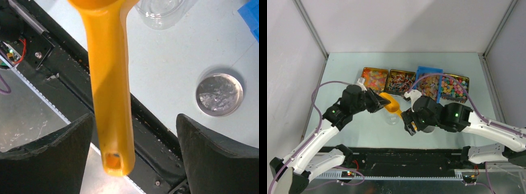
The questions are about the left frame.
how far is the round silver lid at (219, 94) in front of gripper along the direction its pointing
0.14 m
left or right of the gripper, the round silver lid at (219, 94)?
right
